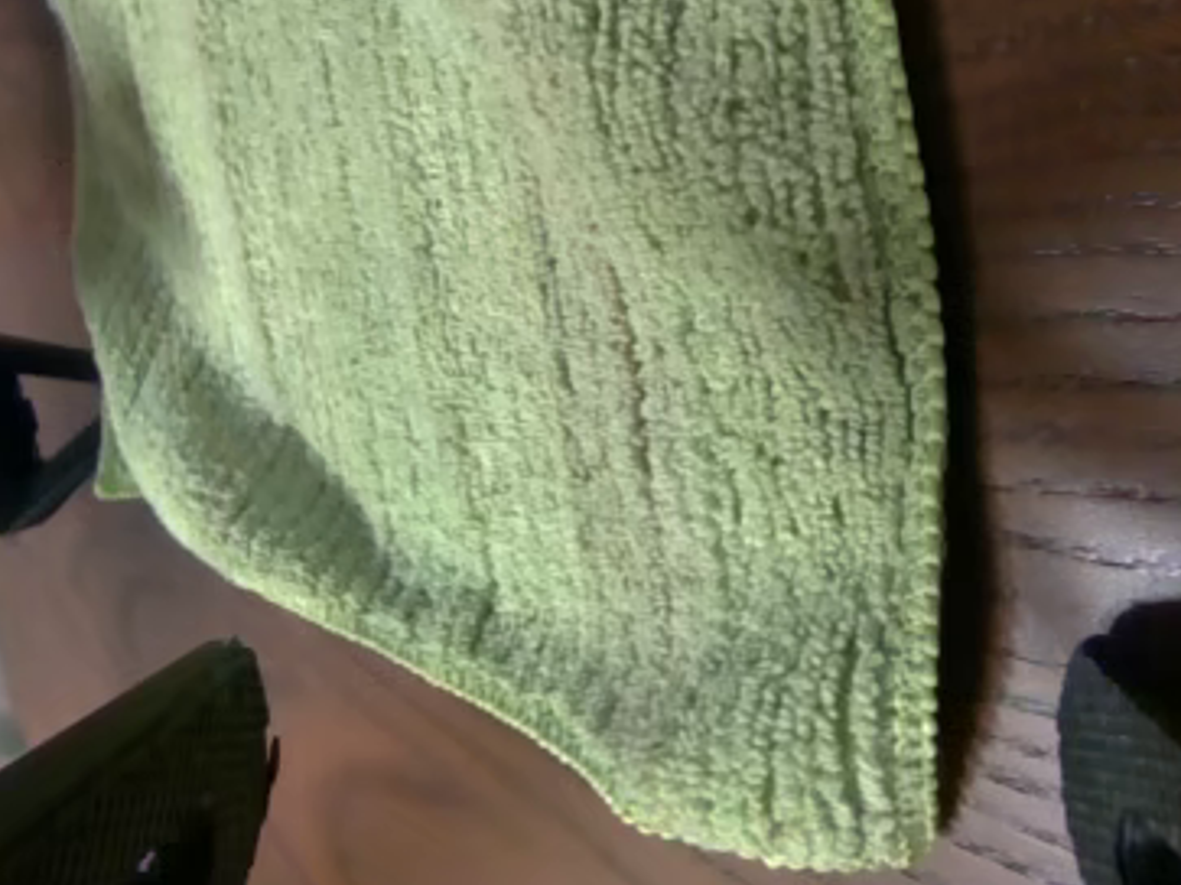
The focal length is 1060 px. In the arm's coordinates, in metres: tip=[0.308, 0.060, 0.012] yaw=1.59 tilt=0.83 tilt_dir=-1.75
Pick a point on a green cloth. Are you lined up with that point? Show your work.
Green cloth: pixel (509, 297)
Where the gripper would land if lowered vertically: (817, 622)
Offset right in the picture ≈ -0.062 m
Offset up in the picture ≈ 0.022 m
Picture right, in the arm's axes = (cos(yaw), sin(yaw)) = (cos(1.59), sin(1.59)) = (-0.019, 1.000)
Picture up, in the arm's axes = (-sin(yaw), cos(yaw)) = (-1.000, -0.019)
Move = offset right * picture right + offset up * picture up = -0.062 * (-0.019, 1.000) + 0.022 * (-1.000, -0.019) = (-0.021, -0.062) m
New position = tip + move = (0.308, 0.060) + (-0.021, -0.062) = (0.287, -0.002) m
Length of the move = sqrt((-0.021)^2 + (-0.062)^2) = 0.065 m
Lined up (within 0.02 m)? 0.065 >= 0.02, so no
